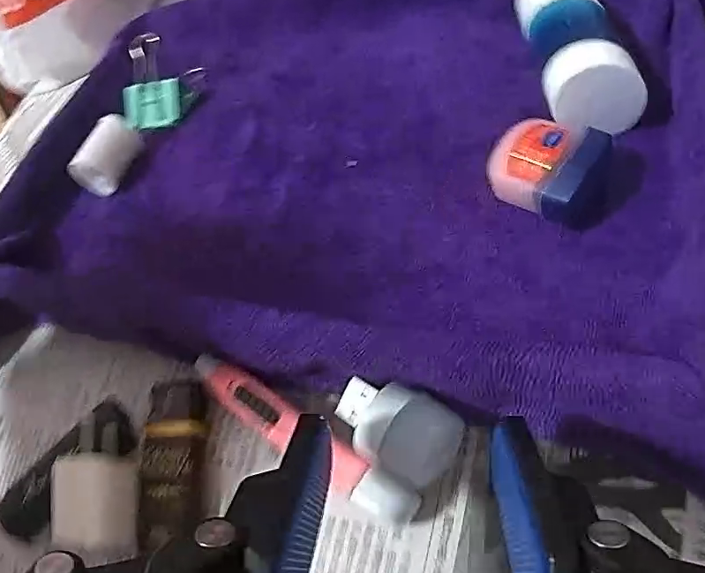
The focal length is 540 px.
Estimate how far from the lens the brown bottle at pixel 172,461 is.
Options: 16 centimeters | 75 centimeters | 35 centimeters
16 centimeters
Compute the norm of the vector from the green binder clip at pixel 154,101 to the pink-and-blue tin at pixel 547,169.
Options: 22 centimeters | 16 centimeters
22 centimeters
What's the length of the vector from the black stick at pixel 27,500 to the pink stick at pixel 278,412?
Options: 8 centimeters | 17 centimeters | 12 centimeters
12 centimeters
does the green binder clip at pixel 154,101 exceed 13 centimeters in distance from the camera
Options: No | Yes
Yes
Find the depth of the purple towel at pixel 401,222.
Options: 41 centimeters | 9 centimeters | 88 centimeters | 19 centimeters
19 centimeters
